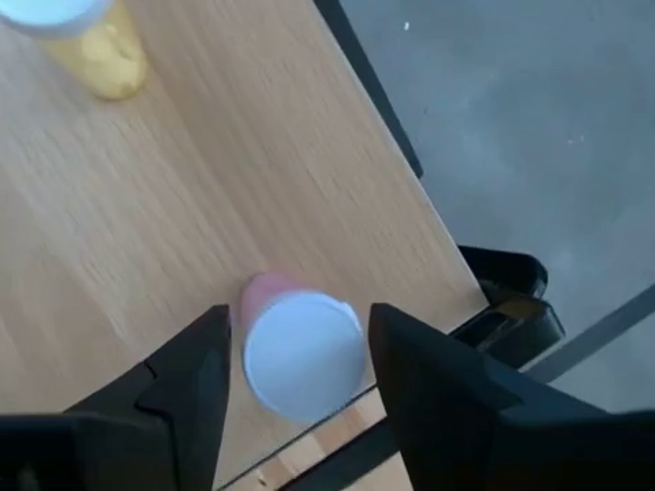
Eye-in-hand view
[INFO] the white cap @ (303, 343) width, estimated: 2.5 centimetres
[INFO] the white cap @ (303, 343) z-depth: 9.0 centimetres
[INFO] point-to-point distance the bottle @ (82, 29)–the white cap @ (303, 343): 7.8 centimetres
